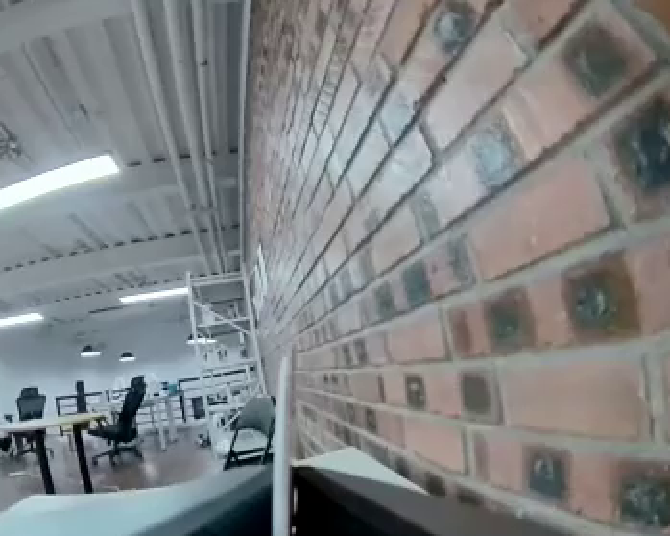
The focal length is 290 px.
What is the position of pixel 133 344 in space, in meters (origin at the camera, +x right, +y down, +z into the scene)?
(-3.341, 1.199, 3.993)

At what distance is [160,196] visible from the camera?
2870 millimetres

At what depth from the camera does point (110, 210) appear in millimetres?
2730

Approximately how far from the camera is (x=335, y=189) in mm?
512

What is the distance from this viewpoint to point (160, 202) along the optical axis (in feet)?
9.678

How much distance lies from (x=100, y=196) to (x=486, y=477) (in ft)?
10.794

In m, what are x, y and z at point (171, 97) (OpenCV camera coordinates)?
(-1.001, -1.149, 1.607)

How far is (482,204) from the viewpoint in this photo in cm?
22.9

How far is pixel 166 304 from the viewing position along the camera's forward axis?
14.037 feet

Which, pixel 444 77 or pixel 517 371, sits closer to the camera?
pixel 517 371

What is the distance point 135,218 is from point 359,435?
365.2 centimetres

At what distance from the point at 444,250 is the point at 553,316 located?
0.121 m

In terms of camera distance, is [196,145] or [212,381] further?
[212,381]

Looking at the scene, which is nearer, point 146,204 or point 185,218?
point 146,204

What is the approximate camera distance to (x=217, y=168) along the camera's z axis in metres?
2.622

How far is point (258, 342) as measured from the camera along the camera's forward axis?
103.77 inches

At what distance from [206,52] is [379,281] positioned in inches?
66.34
